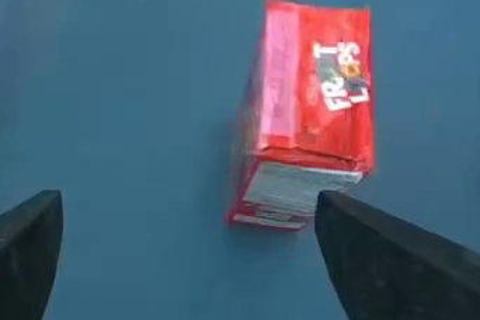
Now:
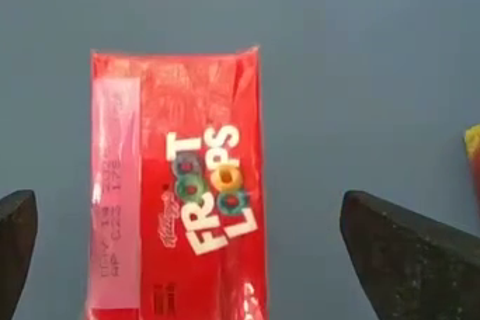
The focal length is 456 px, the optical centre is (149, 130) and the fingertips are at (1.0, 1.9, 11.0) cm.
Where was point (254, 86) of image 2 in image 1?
[368, 27]
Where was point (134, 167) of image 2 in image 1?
[293, 58]
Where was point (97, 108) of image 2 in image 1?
[270, 26]
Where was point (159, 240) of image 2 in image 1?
[307, 100]
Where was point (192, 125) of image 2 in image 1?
[330, 40]
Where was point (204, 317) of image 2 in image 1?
[333, 147]
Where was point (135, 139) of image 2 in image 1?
[294, 43]
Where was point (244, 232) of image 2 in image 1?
[362, 100]
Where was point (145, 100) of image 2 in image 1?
[300, 24]
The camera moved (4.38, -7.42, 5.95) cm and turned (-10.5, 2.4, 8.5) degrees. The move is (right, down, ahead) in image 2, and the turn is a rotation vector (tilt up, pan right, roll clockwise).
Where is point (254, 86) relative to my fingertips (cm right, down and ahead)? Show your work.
Match in image 1: (368, 27)
Lens distortion: small
Without the rotation = (368, 27) rotated by (10.5, -2.4, -8.5) degrees = (334, -95)
Parallax in y = -95 − 86 = -181 px
Pixels from centre = -95 − 130 = -225 px
Depth = (focal length × move down − pixels from centre × move ahead) ÷ parallax = (456 × (-7.42) − (-225) × 5.95) ÷ (-181) = (-3383.52 − (-1338.75)) ÷ (-181) = -2044.77 ÷ (-181) = 11.3 cm
Right of the camera = (x − centre x) × depth ÷ focal length = (254 − 149) × 11.3 ÷ 456 = 2.6 cm
Down from the camera = (y − centre y) × depth ÷ focal length = (86 − 130) × 11.3 ÷ 456 = -1.1 cm
Offset = (right, down, depth) − fingertips = (2.6, -1.1, 11.3) − (1.0, 1.9, 11.0) = (1.6, -3.0, 0.3) cm
Between the fingers? no
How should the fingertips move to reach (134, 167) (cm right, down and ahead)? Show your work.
Match in image 1: (293, 58)
Lens distortion: small
Without the rotation = (293, 58) rotated by (10.5, -2.4, -8.5) degrees = (260, -50)
Parallax in y = -50 − 167 = -217 px
Pixels from centre = -50 − 130 = -180 px
Depth = (focal length × move down − pixels from centre × move ahead) ÷ parallax = (456 × (-7.42) − (-180) × 5.95) ÷ (-217) = (-3383.52 − (-1071)) ÷ (-217) = -2312.52 ÷ (-217) = 10.7 cm
Right of the camera = (x − centre x) × depth ÷ focal length = (134 − 149) × 10.7 ÷ 456 = -0.4 cm
Down from the camera = (y − centre y) × depth ÷ focal length = (167 − 130) × 10.7 ÷ 456 = 0.9 cm
Offset = (right, down, depth) − fingertips = (-0.4, 0.9, 10.7) − (1.0, 1.9, 11.0) = (-1.4, -1.0, -0.3) cm
Between the fingers? maybe
